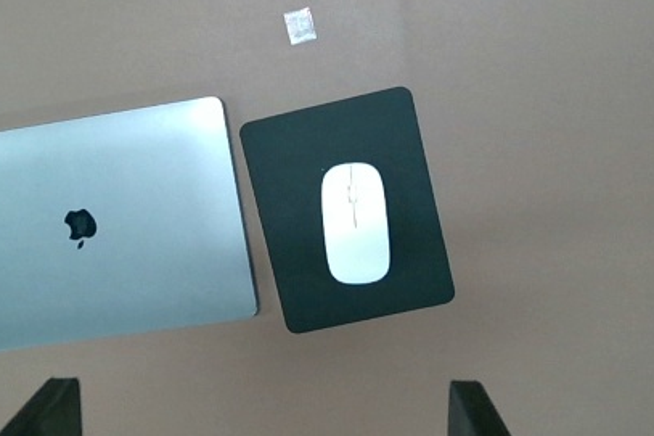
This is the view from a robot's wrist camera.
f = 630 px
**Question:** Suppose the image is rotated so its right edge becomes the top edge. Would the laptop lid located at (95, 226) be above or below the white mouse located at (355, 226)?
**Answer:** below

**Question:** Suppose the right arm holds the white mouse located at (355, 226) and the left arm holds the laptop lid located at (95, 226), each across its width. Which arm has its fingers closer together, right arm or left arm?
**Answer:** right arm

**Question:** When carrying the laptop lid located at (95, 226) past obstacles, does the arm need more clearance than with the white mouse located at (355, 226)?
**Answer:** yes

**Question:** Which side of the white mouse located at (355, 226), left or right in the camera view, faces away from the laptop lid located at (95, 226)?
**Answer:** right

